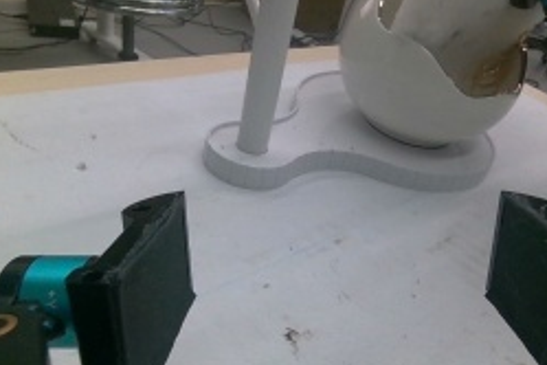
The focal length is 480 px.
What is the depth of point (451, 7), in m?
0.279
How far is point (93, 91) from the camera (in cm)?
33.7
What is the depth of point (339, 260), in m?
0.257
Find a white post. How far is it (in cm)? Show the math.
Position in the image: (271, 67)
Edge pixels: (253, 50), (287, 57)
Size in the image = sqrt((287 - 253)**2 + (57 - 50)**2) = 35 px
Actual size ~ 1.9 cm
Distance = focal length * actual size / size in the image = 480 * 1.9 / 35 = 26.1 cm
